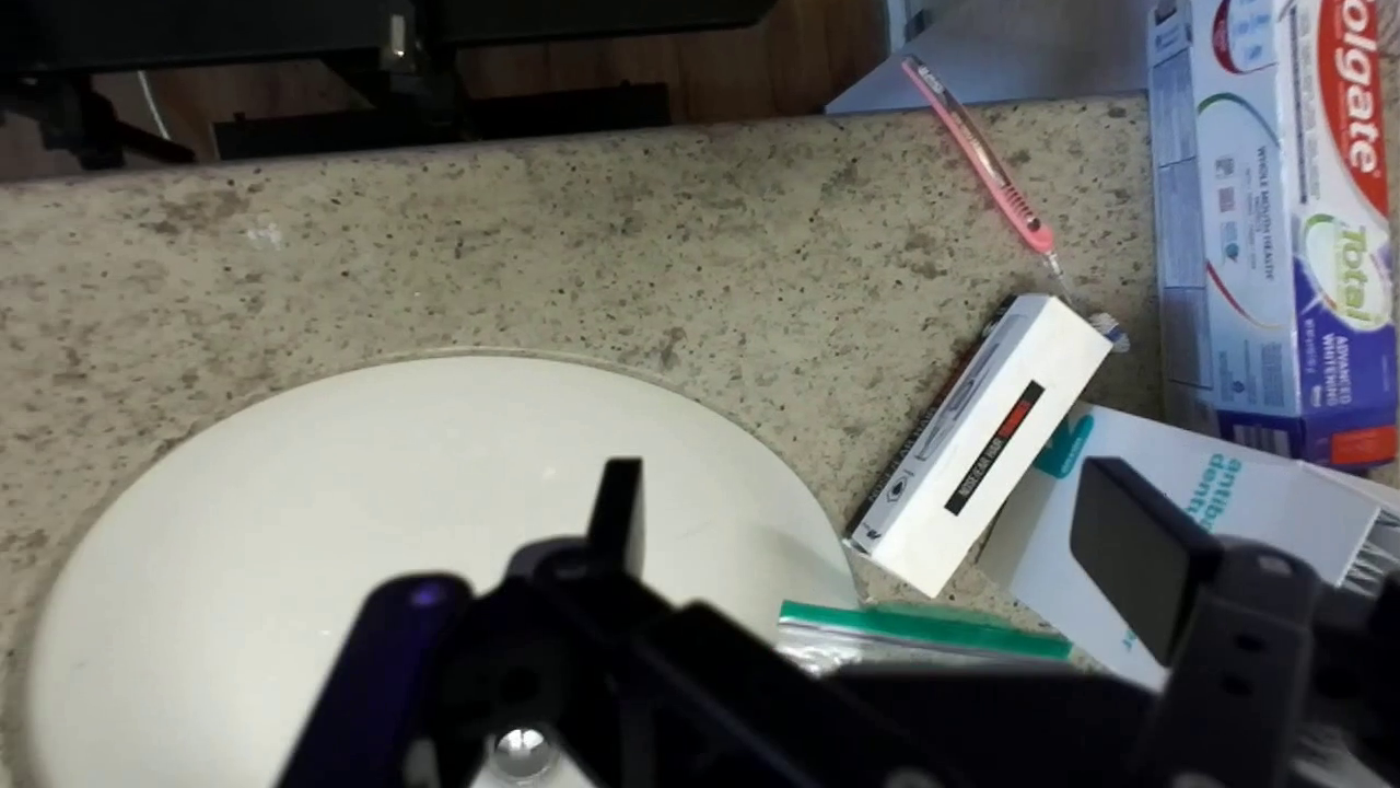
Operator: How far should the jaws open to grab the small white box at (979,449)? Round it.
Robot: In reality, the small white box at (979,449) is 5 cm wide.
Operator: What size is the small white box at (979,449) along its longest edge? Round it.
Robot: Physically, the small white box at (979,449) is about 16 cm in length.
